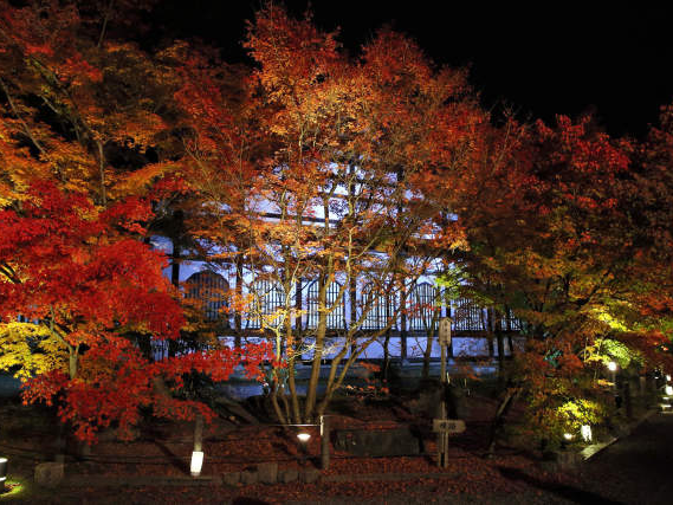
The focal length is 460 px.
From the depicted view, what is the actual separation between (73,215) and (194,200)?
5003 millimetres

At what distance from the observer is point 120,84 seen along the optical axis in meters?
12.7

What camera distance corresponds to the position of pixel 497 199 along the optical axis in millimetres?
14002

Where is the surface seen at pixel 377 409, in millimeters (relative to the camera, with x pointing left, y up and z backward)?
(-1401, -5296, -15362)

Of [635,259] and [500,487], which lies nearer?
[500,487]

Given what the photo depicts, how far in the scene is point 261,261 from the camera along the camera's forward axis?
13234 mm

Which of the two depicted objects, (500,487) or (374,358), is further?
(374,358)

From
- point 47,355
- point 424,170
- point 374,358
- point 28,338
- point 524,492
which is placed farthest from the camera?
point 374,358

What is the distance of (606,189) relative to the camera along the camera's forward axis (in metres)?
12.6

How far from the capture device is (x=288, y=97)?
1091 centimetres

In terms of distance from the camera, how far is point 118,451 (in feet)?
34.3

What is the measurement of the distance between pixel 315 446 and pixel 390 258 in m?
5.07

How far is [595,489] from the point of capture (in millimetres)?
8465

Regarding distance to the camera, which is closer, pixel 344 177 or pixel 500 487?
pixel 500 487

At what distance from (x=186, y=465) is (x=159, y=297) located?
3.52m

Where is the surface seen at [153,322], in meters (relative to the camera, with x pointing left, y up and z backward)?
(3.82, -1.46, -9.61)

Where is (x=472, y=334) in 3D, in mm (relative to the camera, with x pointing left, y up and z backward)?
(-6287, -3763, -20973)

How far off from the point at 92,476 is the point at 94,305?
3.13m

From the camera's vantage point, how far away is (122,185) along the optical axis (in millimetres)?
11012

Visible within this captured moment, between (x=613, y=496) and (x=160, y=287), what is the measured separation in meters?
9.60

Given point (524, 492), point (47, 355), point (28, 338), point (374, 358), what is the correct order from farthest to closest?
point (374, 358) → point (28, 338) → point (47, 355) → point (524, 492)

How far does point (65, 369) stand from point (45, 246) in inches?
128

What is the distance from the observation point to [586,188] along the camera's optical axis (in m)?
11.9
